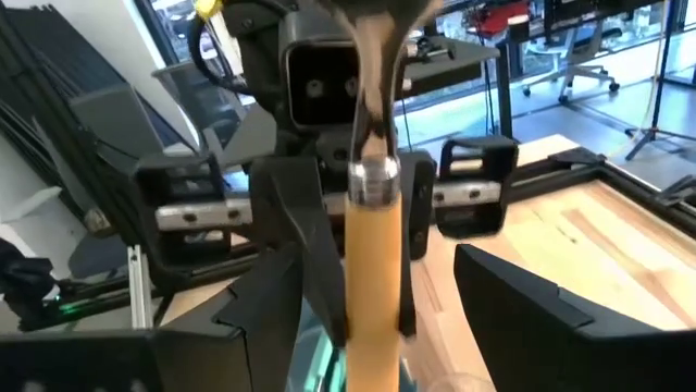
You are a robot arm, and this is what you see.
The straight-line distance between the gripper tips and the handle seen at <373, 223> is 0.024 m.
